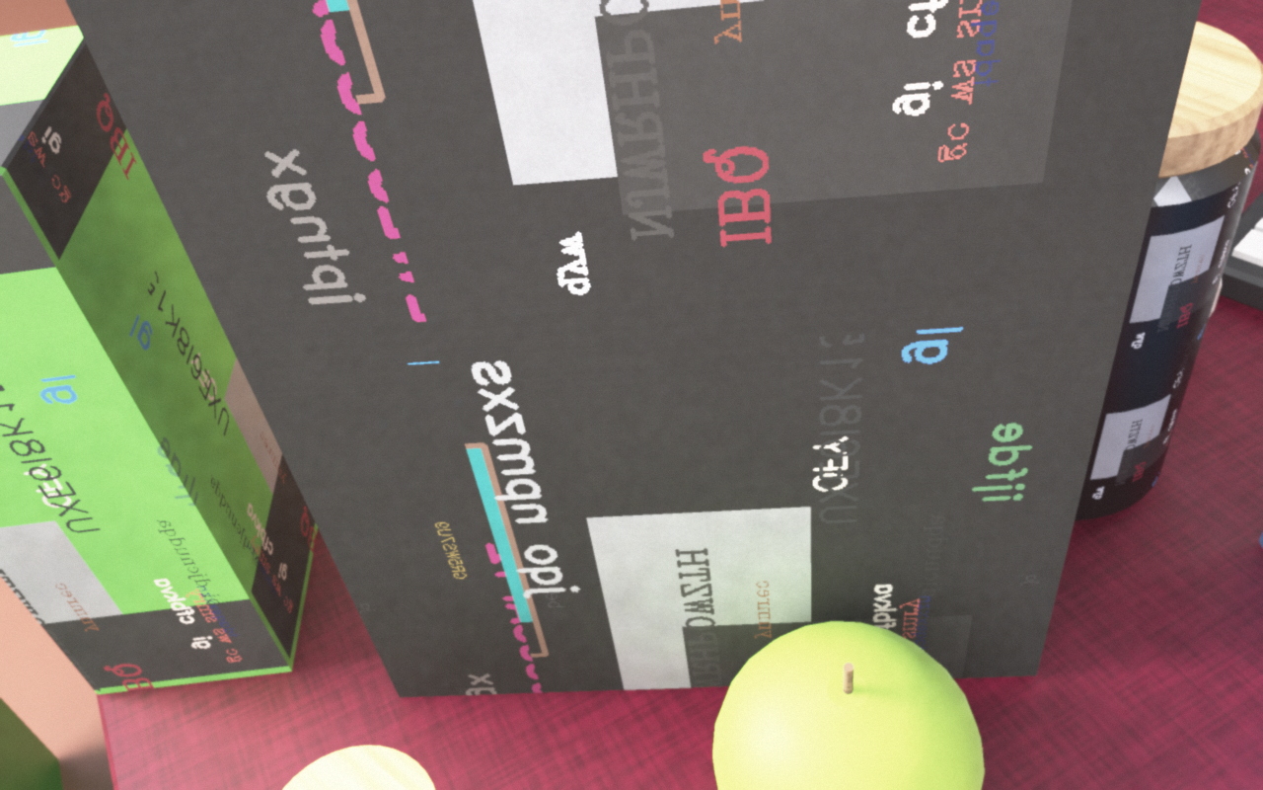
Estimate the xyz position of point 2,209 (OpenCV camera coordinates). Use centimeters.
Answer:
(-13.5, -4.0, 24.2)

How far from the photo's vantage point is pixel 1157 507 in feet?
1.231

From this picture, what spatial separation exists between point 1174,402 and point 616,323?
0.196 meters

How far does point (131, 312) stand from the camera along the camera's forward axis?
0.940ft

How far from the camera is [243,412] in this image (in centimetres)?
35.3

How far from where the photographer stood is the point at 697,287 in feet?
0.778

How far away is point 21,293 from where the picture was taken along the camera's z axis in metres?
0.257

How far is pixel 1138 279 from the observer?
299mm

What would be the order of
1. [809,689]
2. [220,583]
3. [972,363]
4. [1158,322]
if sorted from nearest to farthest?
1. [972,363]
2. [809,689]
3. [1158,322]
4. [220,583]

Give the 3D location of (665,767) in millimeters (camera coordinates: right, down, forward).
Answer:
(10, 109, 328)

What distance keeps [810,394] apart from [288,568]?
20.3 cm

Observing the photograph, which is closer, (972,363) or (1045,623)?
(972,363)

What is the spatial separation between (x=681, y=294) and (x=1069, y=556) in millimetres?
197

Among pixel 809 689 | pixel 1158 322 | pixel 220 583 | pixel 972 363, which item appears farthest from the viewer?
pixel 220 583

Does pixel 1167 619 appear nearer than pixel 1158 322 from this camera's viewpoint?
No

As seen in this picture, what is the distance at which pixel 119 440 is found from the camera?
291 mm

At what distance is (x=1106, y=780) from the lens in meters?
0.310

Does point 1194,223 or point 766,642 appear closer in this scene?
point 1194,223

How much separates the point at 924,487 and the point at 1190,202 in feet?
0.324

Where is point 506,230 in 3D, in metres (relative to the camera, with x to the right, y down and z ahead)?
(-0.025, -0.033, 0.228)

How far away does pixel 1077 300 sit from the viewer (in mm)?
236

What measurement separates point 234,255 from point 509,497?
91 millimetres

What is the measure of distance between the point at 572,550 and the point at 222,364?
126mm
